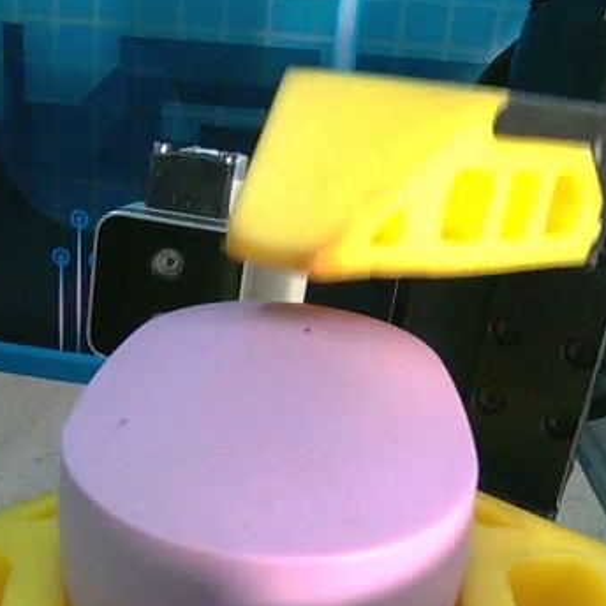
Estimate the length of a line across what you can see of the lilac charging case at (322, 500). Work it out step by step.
Real size ≈ 3.6 cm
Edges: (60, 500), (472, 500)
Apparent size = 472 - 60 = 412 px
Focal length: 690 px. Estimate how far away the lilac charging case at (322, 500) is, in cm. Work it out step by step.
Depth = focal length × real size / apparent size = 690 × 3.6 / 412 = 6.0 cm
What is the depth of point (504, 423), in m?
0.146
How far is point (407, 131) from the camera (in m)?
0.089
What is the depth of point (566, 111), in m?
0.099
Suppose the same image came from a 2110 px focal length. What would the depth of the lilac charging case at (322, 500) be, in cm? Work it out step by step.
Depth = focal length × real size / apparent size = 2110 × 3.6 / 412 = 18.4 cm
